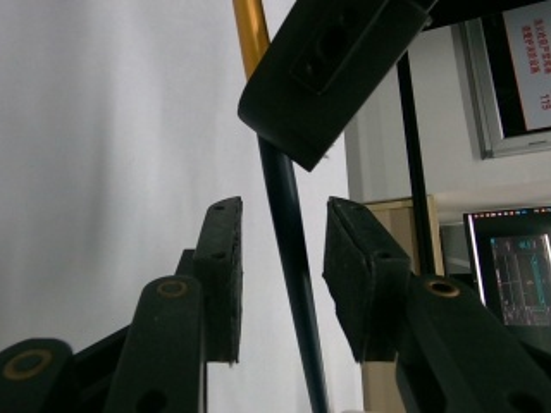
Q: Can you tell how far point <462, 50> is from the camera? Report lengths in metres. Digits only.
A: 1.46
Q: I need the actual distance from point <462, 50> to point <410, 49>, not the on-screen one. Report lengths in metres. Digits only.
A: 0.19
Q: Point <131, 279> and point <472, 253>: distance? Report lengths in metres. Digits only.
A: 1.84
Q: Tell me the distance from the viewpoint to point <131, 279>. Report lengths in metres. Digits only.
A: 0.12
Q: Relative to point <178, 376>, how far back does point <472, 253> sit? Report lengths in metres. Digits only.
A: 1.66
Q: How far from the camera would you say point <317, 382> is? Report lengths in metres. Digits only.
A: 0.12
